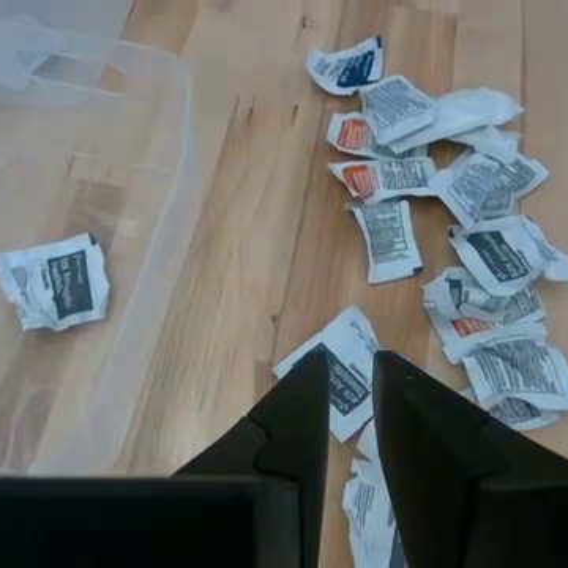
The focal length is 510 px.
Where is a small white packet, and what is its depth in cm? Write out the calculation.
Pixel: (52, 275)
Edge pixels: (5, 296), (105, 275)
Span in pixels = √((105 - 5)² + (296 - 275)²) = 102 px
True span ≈ 5.0 cm
Distance = focal length · true span / span in pixels = 510 · 5.0 / 102 = 25.0 cm
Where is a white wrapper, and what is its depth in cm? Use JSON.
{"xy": [508, 254], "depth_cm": 26.6}
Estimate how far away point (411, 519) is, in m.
0.081
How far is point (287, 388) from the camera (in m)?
0.085
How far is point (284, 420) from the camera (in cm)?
7.3
